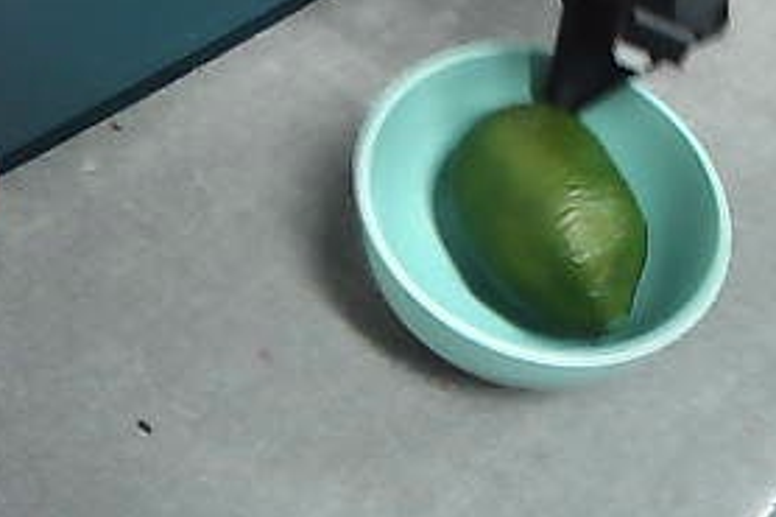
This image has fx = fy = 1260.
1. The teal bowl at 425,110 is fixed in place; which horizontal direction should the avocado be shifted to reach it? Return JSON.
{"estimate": "left"}
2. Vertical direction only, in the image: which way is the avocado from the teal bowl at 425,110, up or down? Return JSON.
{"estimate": "down"}
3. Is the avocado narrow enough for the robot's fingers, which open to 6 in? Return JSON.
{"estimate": true}
